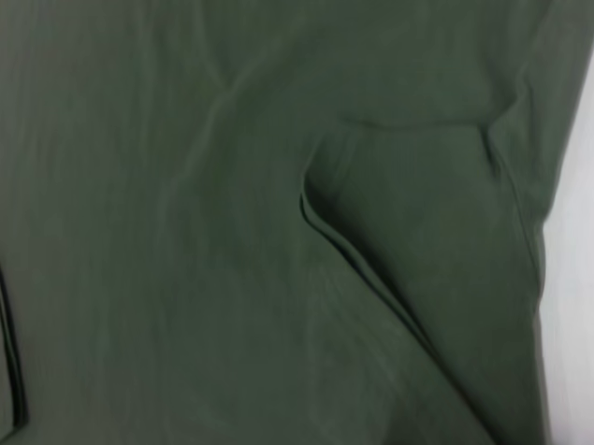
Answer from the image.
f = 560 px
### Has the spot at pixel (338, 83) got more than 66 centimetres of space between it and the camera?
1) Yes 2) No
2

